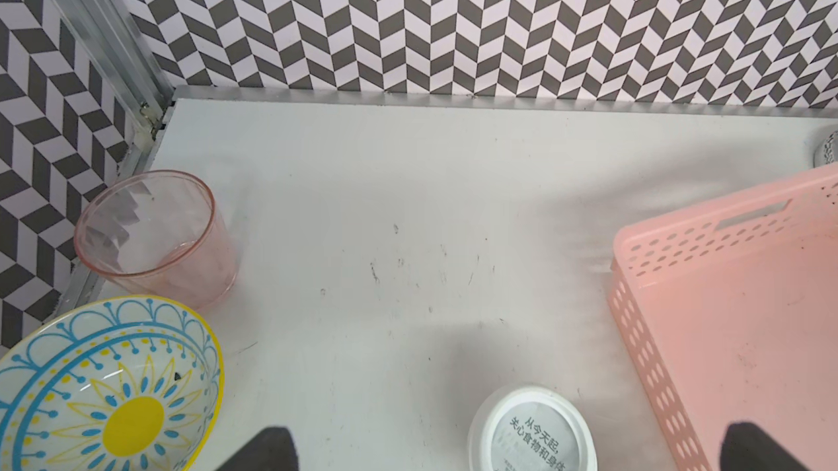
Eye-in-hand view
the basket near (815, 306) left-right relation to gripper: Right.
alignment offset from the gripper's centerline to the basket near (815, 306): 12.0 inches right / 7.4 inches down.
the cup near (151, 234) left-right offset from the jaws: 9.3 inches left.
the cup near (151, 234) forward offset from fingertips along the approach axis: 8.2 inches.
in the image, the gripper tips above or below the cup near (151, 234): Below.
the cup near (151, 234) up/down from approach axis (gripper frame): 3.6 inches down.
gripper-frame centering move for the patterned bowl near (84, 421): 9.3 inches left / 6.1 inches down.
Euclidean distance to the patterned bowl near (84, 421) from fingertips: 12.0 inches.
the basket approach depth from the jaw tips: 9.6 inches.
